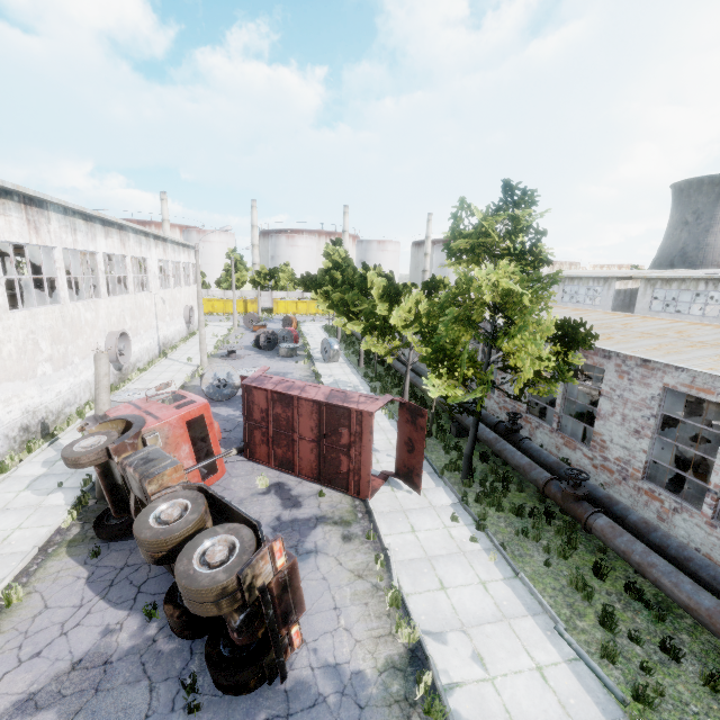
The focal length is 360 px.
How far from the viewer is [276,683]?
255 inches

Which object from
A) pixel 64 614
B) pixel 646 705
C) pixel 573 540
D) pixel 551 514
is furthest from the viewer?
pixel 551 514

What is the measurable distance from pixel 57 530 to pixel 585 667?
13202 mm

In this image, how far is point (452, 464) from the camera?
1409cm

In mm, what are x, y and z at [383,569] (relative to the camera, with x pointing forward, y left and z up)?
(9086, -582, -5295)

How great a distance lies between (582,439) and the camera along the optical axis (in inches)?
603

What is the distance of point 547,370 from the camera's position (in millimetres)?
10898

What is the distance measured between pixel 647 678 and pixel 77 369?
2327 centimetres

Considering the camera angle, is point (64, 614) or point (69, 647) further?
point (64, 614)

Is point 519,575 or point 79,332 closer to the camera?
point 519,575

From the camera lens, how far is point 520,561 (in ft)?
31.1

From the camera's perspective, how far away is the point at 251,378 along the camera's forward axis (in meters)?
14.1

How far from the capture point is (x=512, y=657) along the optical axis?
707 cm

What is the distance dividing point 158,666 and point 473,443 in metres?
10.1

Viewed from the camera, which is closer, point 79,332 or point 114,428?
point 114,428

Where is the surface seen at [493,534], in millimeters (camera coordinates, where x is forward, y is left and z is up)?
(10469, -3877, -5087)

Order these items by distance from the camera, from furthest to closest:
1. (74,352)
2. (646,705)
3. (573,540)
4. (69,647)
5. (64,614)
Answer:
(74,352) > (573,540) > (64,614) > (69,647) > (646,705)

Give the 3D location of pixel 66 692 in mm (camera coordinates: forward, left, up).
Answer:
(6242, 5082, -5764)

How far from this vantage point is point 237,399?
20750 millimetres

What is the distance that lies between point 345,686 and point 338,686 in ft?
0.46

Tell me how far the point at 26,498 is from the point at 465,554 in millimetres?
13434

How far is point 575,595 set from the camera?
8523 millimetres

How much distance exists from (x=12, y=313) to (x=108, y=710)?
46.6 feet
